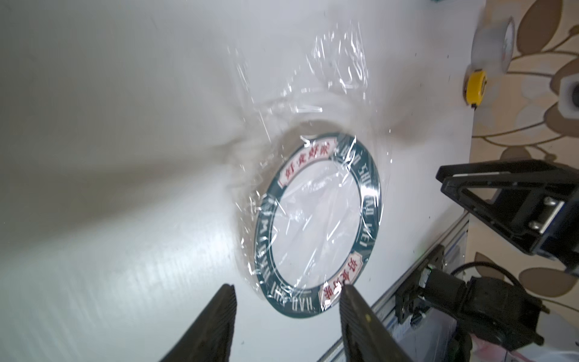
**Question:** State whether the plastic wrap at (310, 198) appears left or right of the gripper. Tell me briefly.
**Answer:** For the plastic wrap at (310, 198), it's right.

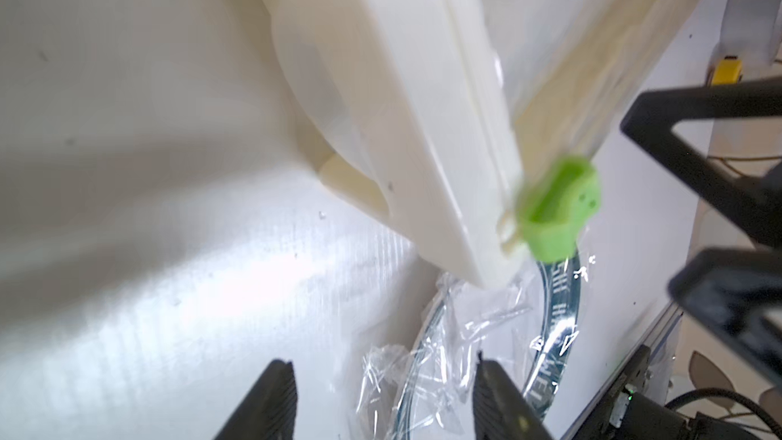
**Question:** State whether the plastic wrap at (412, 427) appears left or right of the gripper. Tell me briefly.
**Answer:** For the plastic wrap at (412, 427), it's right.

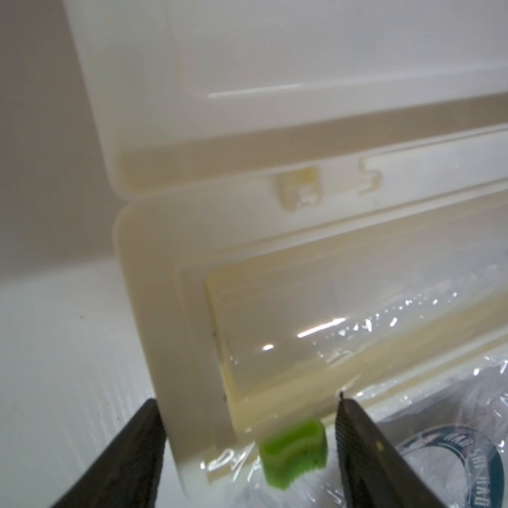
**Question:** State whether the plastic wrap at (449, 432) appears left or right of the gripper. Tell me briefly.
**Answer:** For the plastic wrap at (449, 432), it's right.

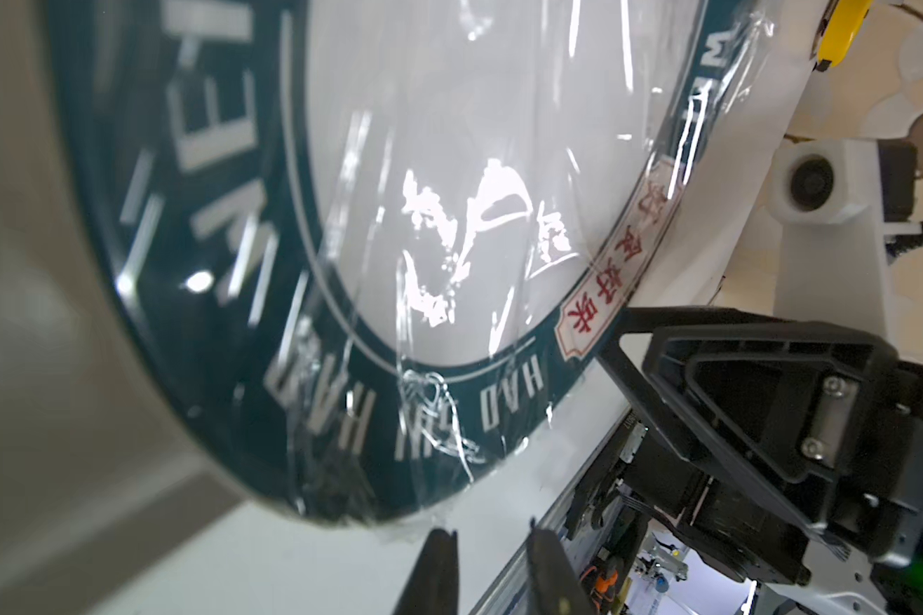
**Question:** State whether the plastic wrap at (400, 83) appears left or right of the gripper. Tell me briefly.
**Answer:** For the plastic wrap at (400, 83), it's left.

